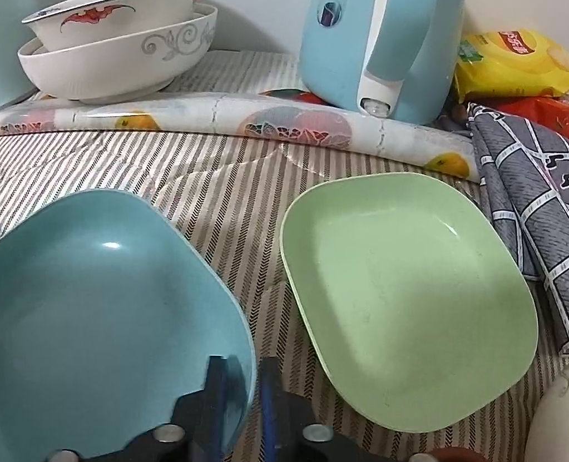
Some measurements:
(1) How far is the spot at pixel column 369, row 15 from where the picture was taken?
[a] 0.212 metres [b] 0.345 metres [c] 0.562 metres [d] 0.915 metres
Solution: [a]
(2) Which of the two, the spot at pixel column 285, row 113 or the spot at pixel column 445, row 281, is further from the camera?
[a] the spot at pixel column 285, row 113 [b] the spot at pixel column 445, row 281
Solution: [a]
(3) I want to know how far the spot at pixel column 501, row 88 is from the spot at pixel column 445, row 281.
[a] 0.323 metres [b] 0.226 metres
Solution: [b]
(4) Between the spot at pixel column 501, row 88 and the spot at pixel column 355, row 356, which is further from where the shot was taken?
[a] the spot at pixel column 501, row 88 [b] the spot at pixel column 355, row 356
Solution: [a]
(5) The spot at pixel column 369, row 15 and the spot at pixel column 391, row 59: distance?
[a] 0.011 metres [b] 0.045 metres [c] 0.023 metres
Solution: [b]
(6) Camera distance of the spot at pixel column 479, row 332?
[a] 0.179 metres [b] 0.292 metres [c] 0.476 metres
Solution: [a]
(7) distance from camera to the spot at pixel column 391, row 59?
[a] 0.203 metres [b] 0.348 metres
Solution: [a]
